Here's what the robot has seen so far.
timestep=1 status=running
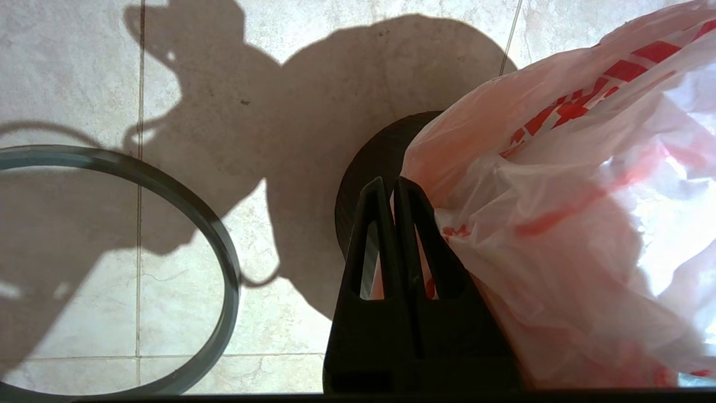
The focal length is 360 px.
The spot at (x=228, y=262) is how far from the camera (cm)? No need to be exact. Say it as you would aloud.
thirty-five centimetres
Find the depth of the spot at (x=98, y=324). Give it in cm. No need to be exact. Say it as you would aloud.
thirty-four centimetres
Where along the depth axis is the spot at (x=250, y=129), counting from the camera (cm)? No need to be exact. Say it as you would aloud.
thirty-two centimetres
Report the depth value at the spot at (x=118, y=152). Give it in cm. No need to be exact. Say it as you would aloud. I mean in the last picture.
thirty centimetres
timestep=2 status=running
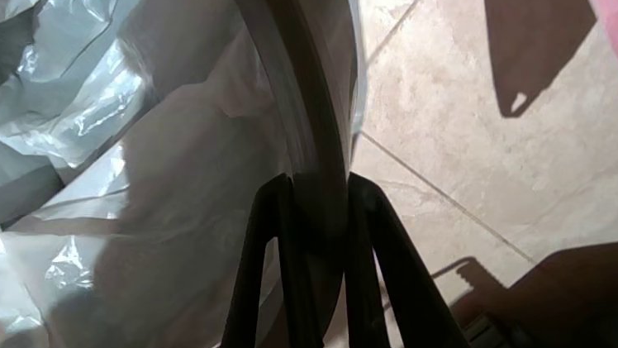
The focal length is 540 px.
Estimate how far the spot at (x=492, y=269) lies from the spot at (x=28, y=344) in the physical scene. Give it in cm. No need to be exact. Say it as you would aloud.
forty-six centimetres
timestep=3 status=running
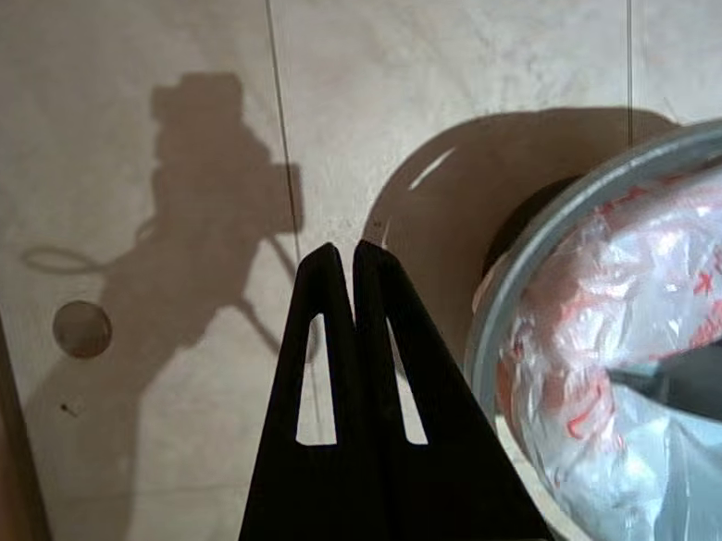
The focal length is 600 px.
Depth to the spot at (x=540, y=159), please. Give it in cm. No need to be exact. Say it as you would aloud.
fifty-eight centimetres
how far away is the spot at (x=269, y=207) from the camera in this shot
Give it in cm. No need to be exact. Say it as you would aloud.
fifty-eight centimetres
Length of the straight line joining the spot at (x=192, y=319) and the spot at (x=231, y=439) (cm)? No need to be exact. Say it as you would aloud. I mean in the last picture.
thirteen centimetres
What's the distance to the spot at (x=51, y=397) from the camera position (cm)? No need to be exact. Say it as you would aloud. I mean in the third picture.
fifty-nine centimetres
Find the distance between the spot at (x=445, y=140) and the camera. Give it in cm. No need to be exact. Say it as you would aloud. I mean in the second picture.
fifty-one centimetres
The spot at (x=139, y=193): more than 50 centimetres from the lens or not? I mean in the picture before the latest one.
no
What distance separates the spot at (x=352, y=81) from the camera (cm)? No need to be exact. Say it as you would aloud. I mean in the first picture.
thirty-three centimetres
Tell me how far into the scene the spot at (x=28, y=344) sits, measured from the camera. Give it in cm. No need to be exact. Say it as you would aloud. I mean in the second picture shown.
twenty-one centimetres
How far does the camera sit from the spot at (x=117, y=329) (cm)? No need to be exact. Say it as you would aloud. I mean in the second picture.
twenty-one centimetres
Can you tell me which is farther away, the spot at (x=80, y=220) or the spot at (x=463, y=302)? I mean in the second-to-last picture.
the spot at (x=463, y=302)
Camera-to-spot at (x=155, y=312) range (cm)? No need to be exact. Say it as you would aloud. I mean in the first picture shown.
thirty-five centimetres
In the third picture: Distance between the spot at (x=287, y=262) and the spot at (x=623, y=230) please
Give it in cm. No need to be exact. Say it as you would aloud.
thirty-four centimetres
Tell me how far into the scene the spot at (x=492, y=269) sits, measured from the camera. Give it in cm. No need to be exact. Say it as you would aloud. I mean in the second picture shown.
fifty-five centimetres
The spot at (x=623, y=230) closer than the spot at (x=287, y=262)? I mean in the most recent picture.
yes
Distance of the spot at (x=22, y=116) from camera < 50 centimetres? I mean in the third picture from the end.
yes
